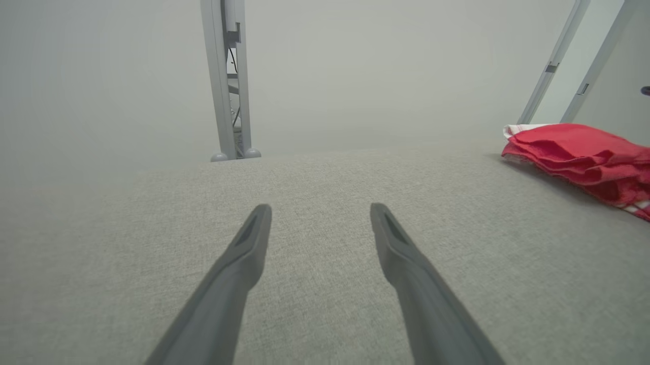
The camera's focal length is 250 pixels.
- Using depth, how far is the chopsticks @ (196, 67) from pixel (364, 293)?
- I can't tell, because I don't see any chopsticks.
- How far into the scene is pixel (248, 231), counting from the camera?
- 8.7cm.
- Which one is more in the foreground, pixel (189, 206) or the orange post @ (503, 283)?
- I don't see an orange post.
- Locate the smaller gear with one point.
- I don't see any smaller gear in this image.
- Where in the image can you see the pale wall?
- (381, 61)
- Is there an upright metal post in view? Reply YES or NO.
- YES.
